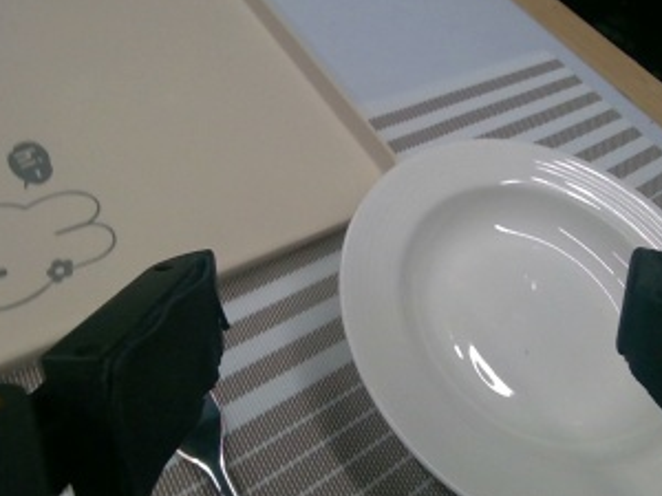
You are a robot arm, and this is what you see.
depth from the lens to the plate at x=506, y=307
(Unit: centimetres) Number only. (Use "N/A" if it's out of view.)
24.9
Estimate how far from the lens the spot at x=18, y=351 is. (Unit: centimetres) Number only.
21.6
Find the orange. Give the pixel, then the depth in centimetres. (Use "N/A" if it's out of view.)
N/A
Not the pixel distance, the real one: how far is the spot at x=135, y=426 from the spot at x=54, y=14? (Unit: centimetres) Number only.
36.8
